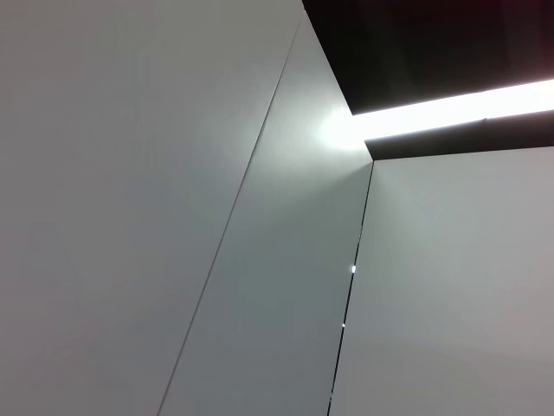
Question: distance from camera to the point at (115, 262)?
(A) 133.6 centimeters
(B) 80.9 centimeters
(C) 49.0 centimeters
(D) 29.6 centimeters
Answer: (C)

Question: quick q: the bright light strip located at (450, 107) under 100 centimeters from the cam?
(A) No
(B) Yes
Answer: (A)

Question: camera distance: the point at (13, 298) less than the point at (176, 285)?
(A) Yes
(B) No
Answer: (A)

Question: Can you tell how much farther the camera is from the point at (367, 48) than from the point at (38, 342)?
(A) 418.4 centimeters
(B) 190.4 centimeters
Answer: (B)

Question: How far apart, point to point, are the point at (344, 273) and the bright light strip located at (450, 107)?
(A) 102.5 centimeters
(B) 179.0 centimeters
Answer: (B)

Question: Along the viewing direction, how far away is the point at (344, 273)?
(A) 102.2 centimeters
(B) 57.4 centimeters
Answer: (A)

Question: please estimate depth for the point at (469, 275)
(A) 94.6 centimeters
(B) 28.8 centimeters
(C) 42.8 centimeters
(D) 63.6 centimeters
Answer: (A)

